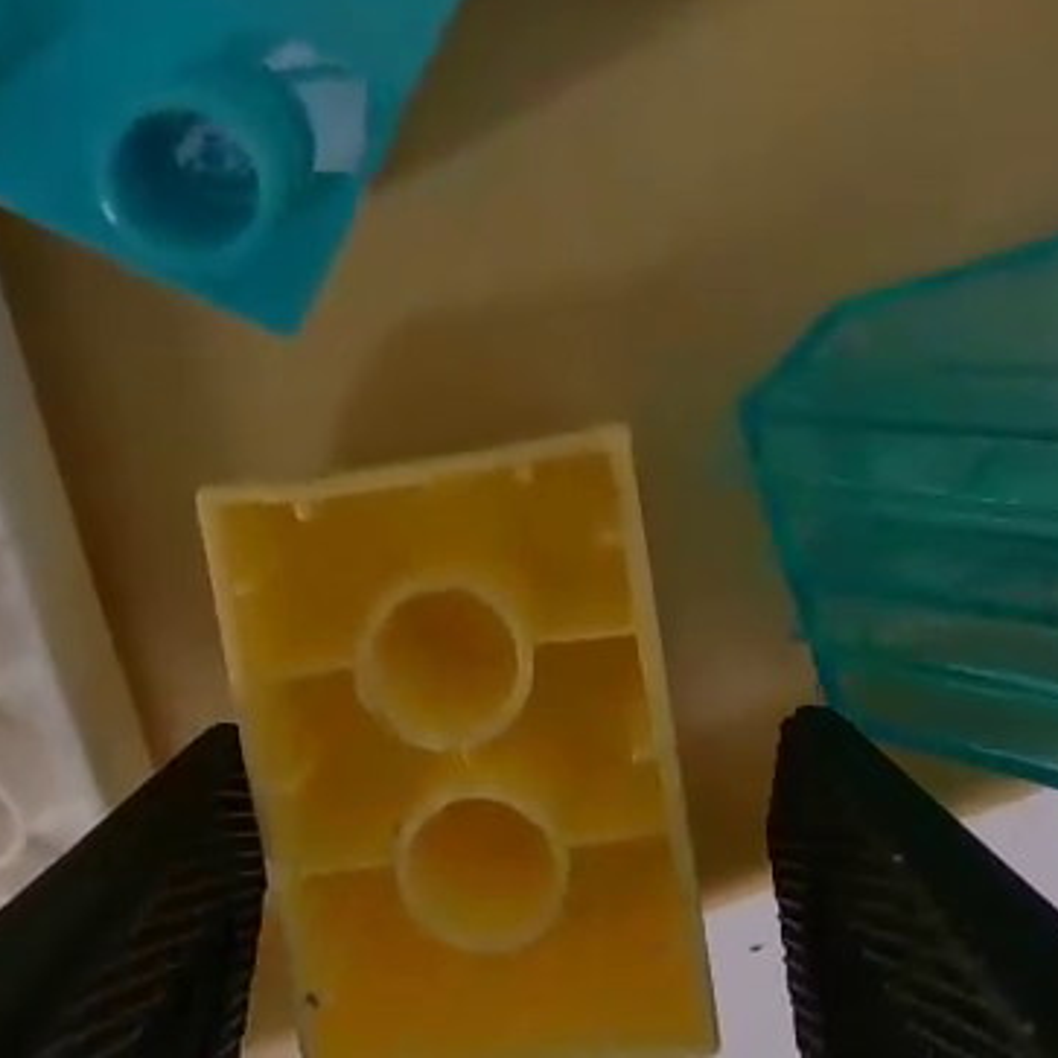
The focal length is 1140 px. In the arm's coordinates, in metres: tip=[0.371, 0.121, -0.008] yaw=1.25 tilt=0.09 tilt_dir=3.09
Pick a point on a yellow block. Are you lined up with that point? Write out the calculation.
Yellow block: pixel (470, 753)
Going straight down, the gripper lands at: (523, 782)
Offset right in the image ≈ -0.004 m
Offset up in the image ≈ 0.011 m
Image right, in the arm's axes = (cos(yaw), sin(yaw)) = (cos(1.25), sin(1.25)) = (0.315, 0.949)
Image up, in the arm's axes = (-sin(yaw), cos(yaw)) = (-0.949, 0.315)
Move = offset right × image right + offset up × image up = -0.004 × (0.315, 0.949) + 0.011 × (-0.949, 0.315) = (-0.012, 0.000) m
Goal = tip + move = (0.371, 0.121) + (-0.012, 0.000) = (0.359, 0.121) m
Length of the move = √((-0.012)² + 0.000²) = 0.012 m
Lined up (within 0.02 m)? 0.012 < 0.02, so yes
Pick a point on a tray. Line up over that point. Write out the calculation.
Tray: pixel (727, 170)
Going straight down, the gripper lands at: (523, 782)
Offset right in the image ≈ 0.015 m
Offset up in the image ≈ 0.049 m
Image right, in the arm's axes = (cos(yaw), sin(yaw)) = (cos(1.25), sin(1.25)) = (0.315, 0.949)
Image up, in the arm's axes = (-sin(yaw), cos(yaw)) = (-0.949, 0.315)
Move = offset right × image right + offset up × image up = 0.015 × (0.315, 0.949) + 0.049 × (-0.949, 0.315) = (-0.042, 0.030) m
Goal = tip + move = (0.371, 0.121) + (-0.042, 0.030) = (0.329, 0.151) m
Length of the move = √((-0.042)² + 0.030²) = 0.052 m
Already lined up (within 0.02 m)? 0.052 ≥ 0.02, so no
